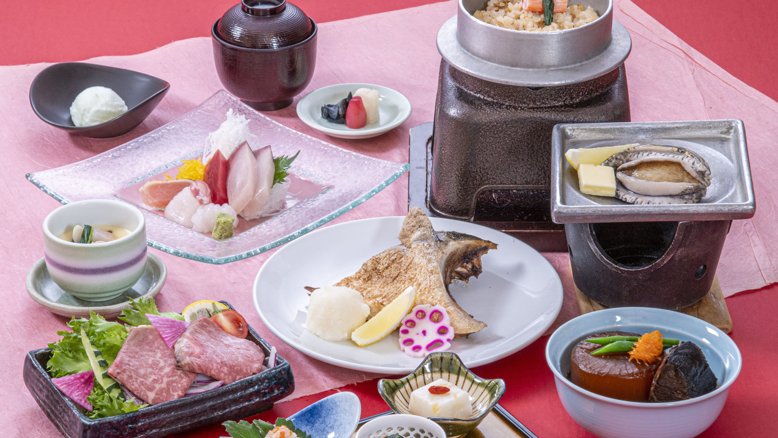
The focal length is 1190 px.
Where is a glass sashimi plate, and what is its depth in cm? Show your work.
Position in the image: (186, 140)
Opposite edges: (27, 178), (403, 171)
Span in pixels = √((403 − 27)² + (178 − 171)²) = 376 px
Physical span ≈ 31.3 cm
Depth = focal length × physical span / span in pixels = 1190 × 31.3 / 376 = 99.1 cm
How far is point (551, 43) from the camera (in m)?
0.859
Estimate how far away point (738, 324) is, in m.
0.858
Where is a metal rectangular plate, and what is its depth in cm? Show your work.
Position in the image: (673, 134)
Opposite edges: (551, 175), (748, 168)
Span in pixels = √((748 − 551)² + (175 − 168)²) = 197 px
Physical span ≈ 13.7 cm
Depth = focal length × physical span / span in pixels = 1190 × 13.7 / 197 = 82.8 cm
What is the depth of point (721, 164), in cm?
82.8
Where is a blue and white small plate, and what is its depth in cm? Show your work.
Position in the image: (339, 92)
Opposite edges: (297, 110), (410, 111)
Span in pixels = √((410 − 297)² + (111 − 110)²) = 113 px
Physical span ≈ 10.7 cm
Depth = focal length × physical span / span in pixels = 1190 × 10.7 / 113 = 112.7 cm
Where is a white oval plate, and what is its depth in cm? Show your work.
Position in the image: (354, 242)
Opposite edges: (253, 287), (559, 298)
Span in pixels = √((559 − 253)² + (298 − 287)²) = 306 px
Physical span ≈ 22.1 cm
Depth = focal length × physical span / span in pixels = 1190 × 22.1 / 306 = 85.9 cm
